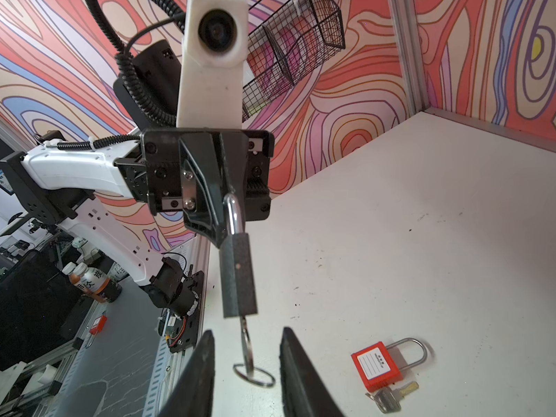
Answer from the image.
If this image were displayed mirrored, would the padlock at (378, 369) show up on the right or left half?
Left.

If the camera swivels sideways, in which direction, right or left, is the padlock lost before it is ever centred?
Left.

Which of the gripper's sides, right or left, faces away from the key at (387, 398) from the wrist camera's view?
Left.

